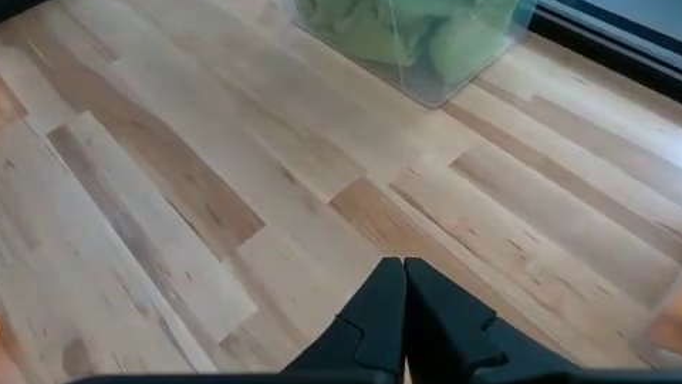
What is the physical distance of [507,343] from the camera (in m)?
0.064

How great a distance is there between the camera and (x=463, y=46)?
14.74 inches

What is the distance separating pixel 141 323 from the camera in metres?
0.321

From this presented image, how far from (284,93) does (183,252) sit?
17.5 cm

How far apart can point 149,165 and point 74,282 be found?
111 mm

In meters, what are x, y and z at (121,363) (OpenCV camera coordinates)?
(-0.143, 0.112, 0.306)

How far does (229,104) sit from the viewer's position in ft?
1.429

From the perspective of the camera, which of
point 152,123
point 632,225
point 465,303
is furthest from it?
point 152,123

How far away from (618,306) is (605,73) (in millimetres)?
224

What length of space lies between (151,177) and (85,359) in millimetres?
150

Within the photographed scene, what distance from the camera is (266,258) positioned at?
1.110 ft

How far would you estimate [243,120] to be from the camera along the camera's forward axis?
42.1cm

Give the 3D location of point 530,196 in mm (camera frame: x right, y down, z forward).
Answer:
(144, 4, 342)

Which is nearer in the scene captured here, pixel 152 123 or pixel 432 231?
pixel 432 231

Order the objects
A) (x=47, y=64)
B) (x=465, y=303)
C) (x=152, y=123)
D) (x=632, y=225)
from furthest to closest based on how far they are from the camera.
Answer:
(x=47, y=64) → (x=152, y=123) → (x=632, y=225) → (x=465, y=303)

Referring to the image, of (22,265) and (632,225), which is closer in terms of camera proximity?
(632,225)

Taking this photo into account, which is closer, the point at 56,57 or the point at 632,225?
the point at 632,225

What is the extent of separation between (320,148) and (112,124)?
201 mm

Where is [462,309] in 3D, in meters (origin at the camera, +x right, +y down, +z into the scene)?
(0.020, 0.020, 0.076)

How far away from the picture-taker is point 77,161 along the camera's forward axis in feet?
1.363

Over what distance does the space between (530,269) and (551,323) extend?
0.126ft

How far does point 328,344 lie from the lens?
0.212 feet

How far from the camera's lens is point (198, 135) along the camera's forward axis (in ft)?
1.368
